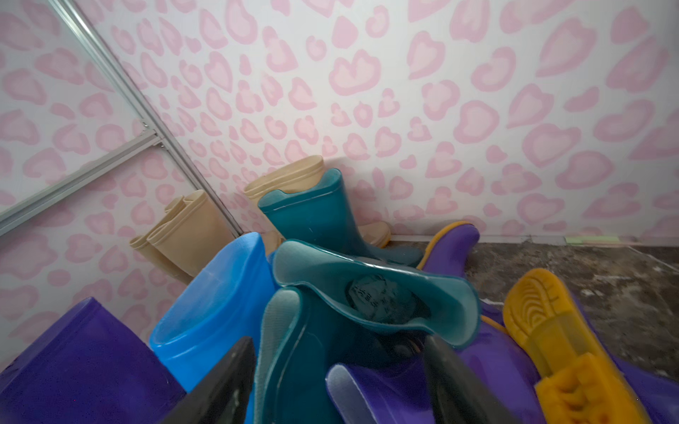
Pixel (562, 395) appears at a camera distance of 8.2 inches.
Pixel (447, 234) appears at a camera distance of 18.1 inches.
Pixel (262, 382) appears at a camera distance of 6.9 inches.
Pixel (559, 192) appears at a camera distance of 17.3 inches.
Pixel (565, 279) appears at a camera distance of 16.3 inches.
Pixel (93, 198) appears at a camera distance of 22.8 inches.
